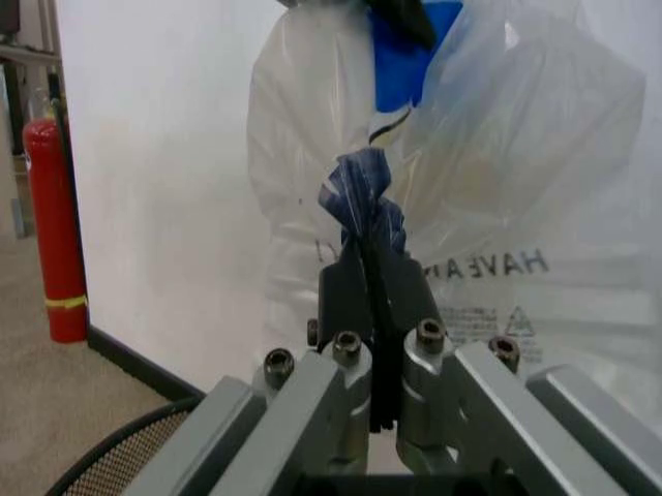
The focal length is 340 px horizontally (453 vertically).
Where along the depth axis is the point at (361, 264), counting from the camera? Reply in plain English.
About 0.125 m from the camera.
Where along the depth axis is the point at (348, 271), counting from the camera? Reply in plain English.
About 0.122 m from the camera.
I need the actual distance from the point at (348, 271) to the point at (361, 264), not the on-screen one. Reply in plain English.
roughly 0.006 m
